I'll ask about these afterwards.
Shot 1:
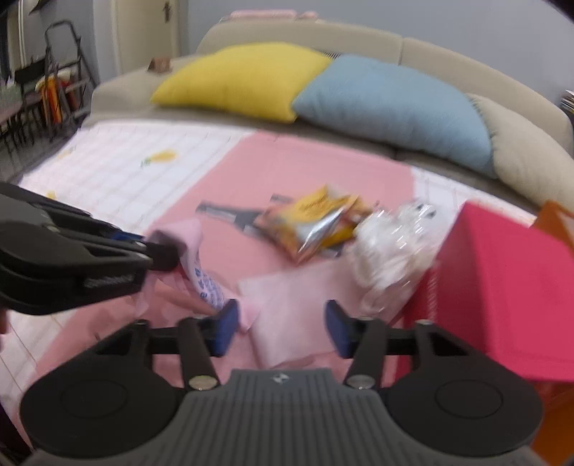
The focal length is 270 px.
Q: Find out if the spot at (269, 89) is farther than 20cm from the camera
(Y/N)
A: Y
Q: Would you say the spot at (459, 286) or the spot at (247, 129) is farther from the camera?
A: the spot at (247, 129)
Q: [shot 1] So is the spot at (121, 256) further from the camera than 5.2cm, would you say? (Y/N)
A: Y
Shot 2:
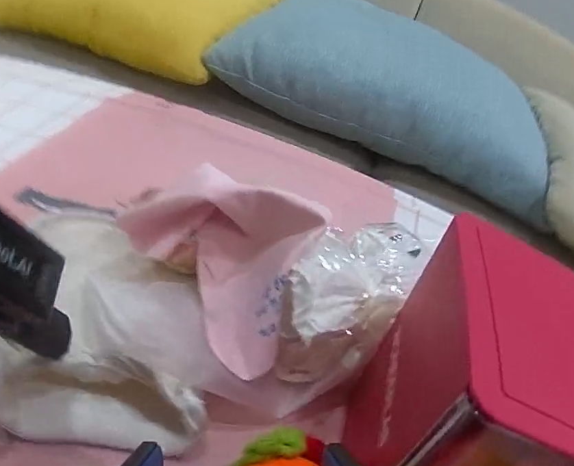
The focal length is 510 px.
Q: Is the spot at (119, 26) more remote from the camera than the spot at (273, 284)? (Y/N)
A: Y
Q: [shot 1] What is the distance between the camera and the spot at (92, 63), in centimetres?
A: about 143.2cm
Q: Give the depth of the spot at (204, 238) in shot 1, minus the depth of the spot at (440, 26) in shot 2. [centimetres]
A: -83.5cm
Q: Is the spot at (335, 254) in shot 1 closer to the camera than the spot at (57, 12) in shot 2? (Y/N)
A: Y
